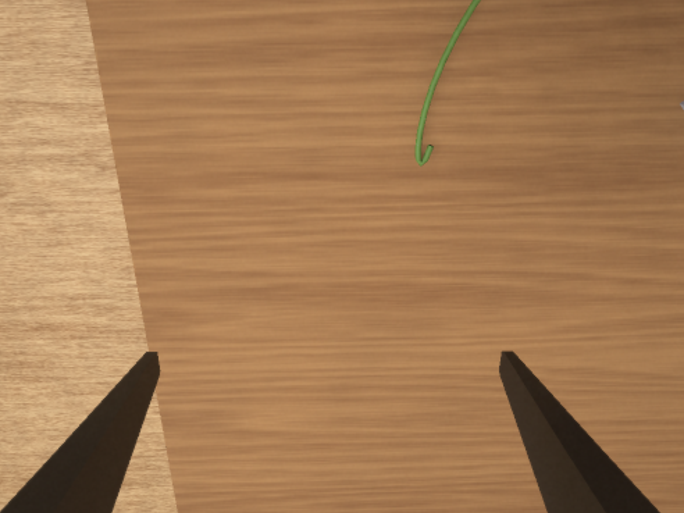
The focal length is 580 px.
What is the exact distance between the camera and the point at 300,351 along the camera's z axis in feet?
1.399

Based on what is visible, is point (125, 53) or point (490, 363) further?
point (490, 363)

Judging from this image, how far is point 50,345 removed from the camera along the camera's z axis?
4.971 ft

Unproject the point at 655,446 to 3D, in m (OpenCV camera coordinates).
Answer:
(0.257, 0.156, 0.478)

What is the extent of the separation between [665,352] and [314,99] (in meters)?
0.320

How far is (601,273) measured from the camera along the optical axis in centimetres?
40.7

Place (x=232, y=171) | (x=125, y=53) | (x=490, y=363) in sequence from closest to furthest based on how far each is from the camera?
1. (x=125, y=53)
2. (x=232, y=171)
3. (x=490, y=363)

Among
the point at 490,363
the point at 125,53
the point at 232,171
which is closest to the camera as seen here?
the point at 125,53

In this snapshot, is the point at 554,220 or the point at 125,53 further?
the point at 554,220

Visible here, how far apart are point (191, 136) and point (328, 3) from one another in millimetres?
114

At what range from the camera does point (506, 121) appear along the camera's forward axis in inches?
14.14

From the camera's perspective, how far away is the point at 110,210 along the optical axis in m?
1.362

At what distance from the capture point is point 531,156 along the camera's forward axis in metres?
0.369

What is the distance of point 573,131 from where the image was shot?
36.3 centimetres

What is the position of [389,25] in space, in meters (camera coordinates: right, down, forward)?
(0.028, -0.133, 0.333)

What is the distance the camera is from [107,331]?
1503 millimetres

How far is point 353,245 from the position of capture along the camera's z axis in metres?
0.392

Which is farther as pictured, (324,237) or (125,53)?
(324,237)

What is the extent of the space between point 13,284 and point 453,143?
139.8 centimetres

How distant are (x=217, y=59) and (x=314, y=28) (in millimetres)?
59

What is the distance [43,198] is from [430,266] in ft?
3.991

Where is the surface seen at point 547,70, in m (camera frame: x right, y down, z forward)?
(0.122, -0.111, 0.347)

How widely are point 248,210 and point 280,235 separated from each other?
0.027m
